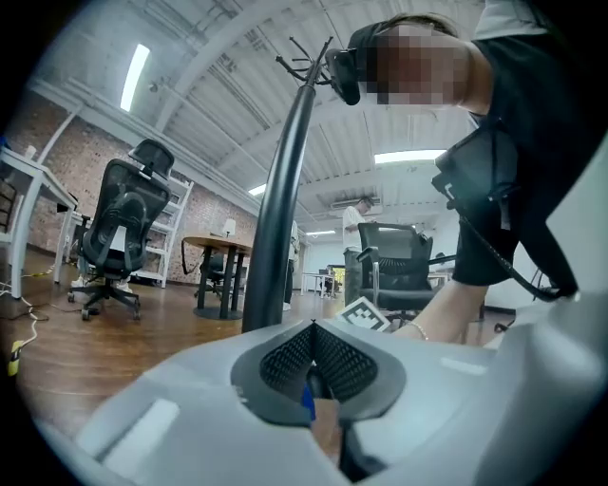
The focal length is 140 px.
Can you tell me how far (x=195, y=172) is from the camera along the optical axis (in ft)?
8.488

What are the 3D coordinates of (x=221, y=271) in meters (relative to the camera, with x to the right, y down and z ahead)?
(-1.596, 0.459, 2.406)

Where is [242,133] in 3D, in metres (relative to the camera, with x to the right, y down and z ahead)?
(-1.232, -2.139, 2.157)

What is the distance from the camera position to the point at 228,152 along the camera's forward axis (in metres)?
2.580

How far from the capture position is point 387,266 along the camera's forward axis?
100.4 cm

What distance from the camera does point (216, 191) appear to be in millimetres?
3116

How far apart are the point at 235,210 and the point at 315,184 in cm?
232.0

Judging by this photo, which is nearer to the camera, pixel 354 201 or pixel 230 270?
pixel 230 270

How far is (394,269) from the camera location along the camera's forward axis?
3.270 ft

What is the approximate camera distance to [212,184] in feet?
9.866

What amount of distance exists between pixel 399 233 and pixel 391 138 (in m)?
2.174

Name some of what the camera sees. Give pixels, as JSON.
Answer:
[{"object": "pole", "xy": [285, 190]}]

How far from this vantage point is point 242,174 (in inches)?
126.43

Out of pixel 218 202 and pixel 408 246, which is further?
pixel 218 202

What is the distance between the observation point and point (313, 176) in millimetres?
3271

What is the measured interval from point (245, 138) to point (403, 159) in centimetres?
281.9

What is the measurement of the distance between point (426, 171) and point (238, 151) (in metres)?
3.793

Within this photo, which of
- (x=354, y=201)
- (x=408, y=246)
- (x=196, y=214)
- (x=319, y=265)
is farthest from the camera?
(x=319, y=265)
